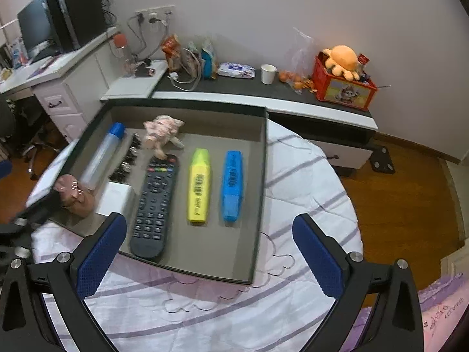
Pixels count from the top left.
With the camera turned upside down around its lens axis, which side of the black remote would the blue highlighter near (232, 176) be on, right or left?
left

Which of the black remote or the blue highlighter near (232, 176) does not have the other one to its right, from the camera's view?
the blue highlighter

